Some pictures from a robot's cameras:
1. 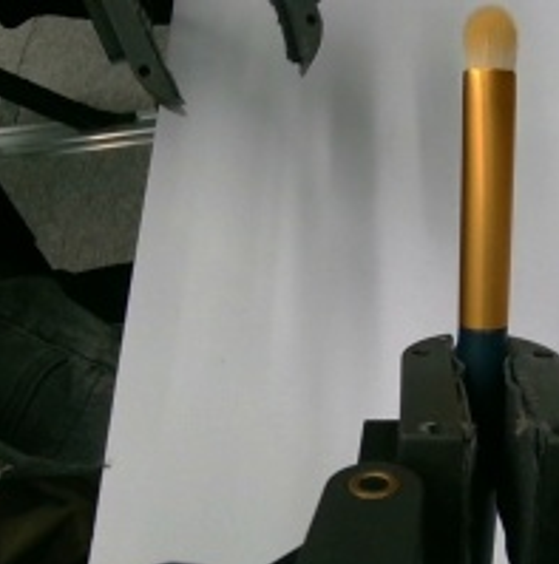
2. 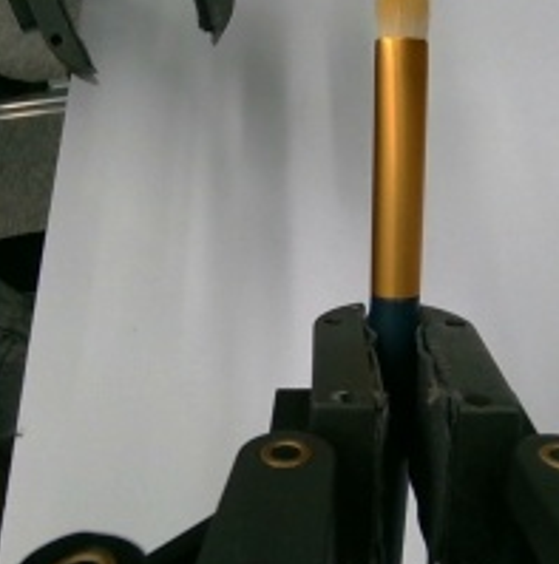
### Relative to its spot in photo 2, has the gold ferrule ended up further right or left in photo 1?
right

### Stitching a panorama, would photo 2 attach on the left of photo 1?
no

